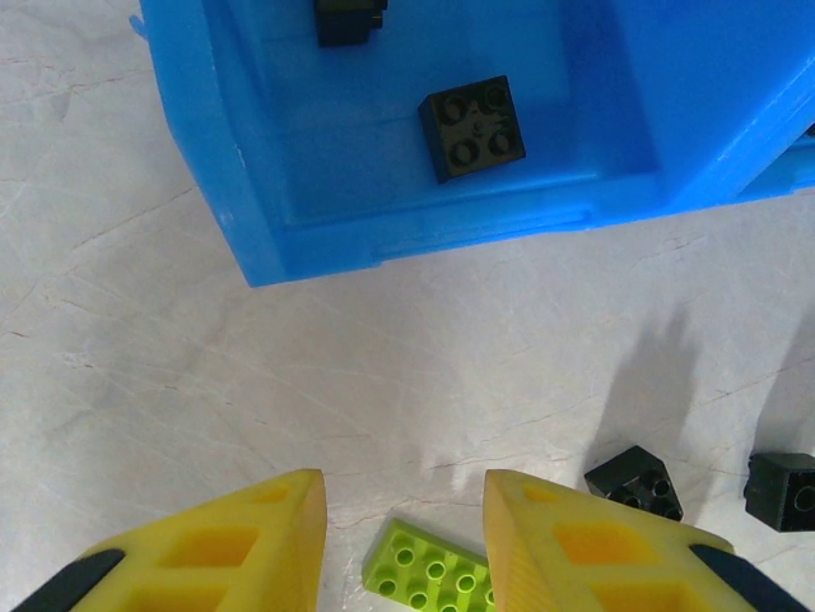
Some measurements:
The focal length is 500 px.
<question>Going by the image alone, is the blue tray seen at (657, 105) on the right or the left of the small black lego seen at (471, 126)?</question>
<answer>right</answer>
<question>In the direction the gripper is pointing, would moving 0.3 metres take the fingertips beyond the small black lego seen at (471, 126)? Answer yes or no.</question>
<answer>yes</answer>
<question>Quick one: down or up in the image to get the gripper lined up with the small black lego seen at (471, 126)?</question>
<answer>up</answer>
